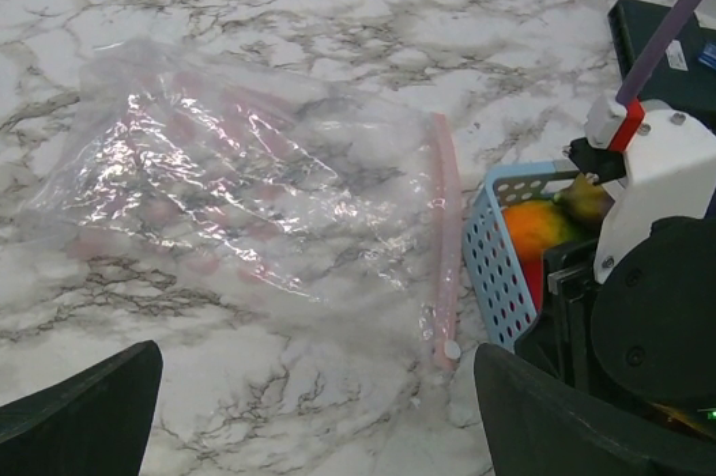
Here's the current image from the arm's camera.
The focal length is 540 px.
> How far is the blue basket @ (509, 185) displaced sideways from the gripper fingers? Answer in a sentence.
The TCP must translate sideways to align with the blue basket, by 13.9 centimeters to the right.
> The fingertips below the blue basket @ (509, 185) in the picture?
Yes.
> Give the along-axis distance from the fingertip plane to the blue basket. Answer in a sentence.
The along-axis distance from the fingertips to the blue basket works out to 24.8 centimeters.
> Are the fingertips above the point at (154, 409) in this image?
Yes.
